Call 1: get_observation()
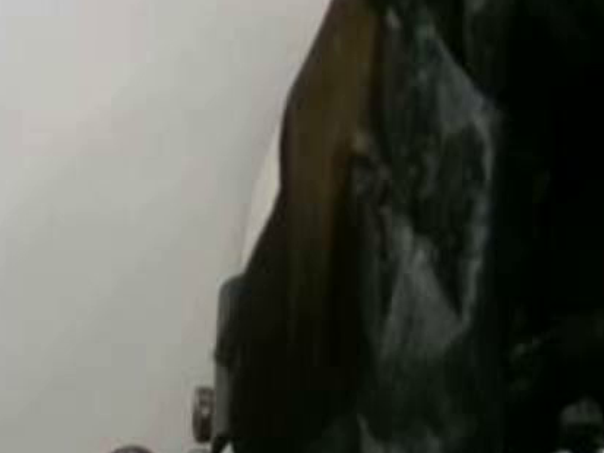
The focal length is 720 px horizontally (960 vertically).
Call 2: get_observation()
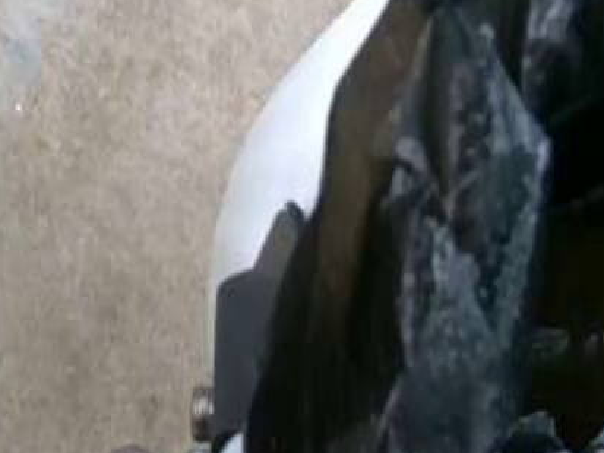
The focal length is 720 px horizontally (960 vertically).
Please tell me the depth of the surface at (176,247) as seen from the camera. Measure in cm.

47 cm.

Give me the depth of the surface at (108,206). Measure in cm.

46 cm.

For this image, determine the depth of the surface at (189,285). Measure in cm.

47 cm.

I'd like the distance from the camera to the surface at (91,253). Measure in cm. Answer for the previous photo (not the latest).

22 cm.

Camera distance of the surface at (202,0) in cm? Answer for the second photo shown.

58 cm.

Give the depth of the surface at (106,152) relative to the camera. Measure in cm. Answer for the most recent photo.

48 cm.

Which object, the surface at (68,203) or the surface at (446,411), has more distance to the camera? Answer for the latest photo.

The surface at (68,203).

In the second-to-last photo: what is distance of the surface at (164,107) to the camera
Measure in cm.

24 cm.

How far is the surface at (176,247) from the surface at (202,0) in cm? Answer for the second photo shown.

18 cm.

